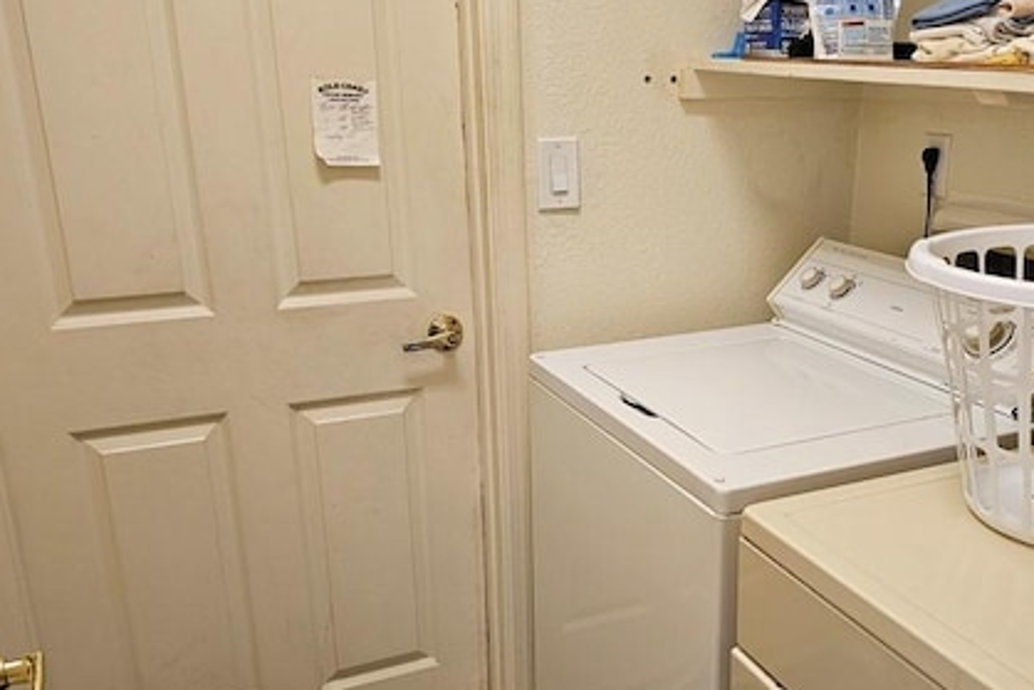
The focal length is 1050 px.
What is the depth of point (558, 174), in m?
1.903
